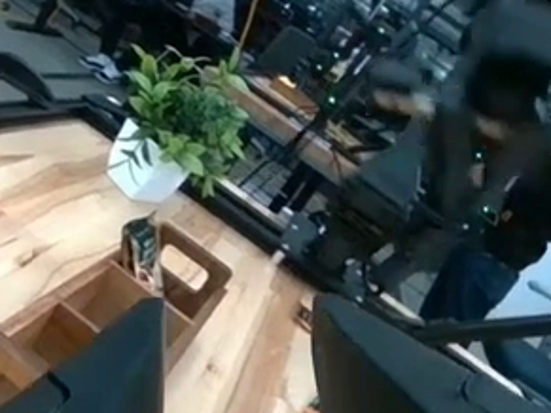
Of point x=292, y=57 and point x=364, y=203, which is a longer way from the camera?
point x=292, y=57

Tell me: point x=474, y=340 or point x=203, y=29, which is nearer the camera?
point x=474, y=340

Tell me the distance from the camera to point x=14, y=201.
approximately 484 millimeters

How far back from the lens is point x=209, y=93?
approximately 645 millimeters

